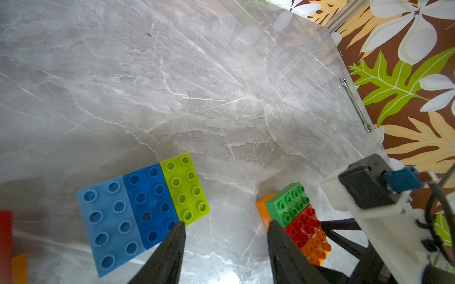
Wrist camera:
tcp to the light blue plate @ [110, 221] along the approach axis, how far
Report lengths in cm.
Close to 2.4 cm.
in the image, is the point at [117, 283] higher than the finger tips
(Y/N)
N.
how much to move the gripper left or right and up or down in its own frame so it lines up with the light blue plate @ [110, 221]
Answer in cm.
It's 9.2 cm left and 2.3 cm down.
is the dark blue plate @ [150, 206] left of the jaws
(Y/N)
Y
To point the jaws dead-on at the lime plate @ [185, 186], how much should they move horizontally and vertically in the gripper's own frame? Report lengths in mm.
The alignment correction needed for the lime plate @ [185, 186] in the gripper frame is 42 mm left and 26 mm down.
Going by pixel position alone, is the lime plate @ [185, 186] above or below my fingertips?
In the photo, the lime plate @ [185, 186] is above the fingertips.
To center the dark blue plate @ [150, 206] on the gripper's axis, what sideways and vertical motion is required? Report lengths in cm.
The gripper should go 6.8 cm left and 2.6 cm down.
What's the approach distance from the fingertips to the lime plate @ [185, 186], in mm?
The lime plate @ [185, 186] is 63 mm ahead.
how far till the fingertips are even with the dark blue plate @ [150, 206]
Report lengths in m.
Roughly 0.040 m.
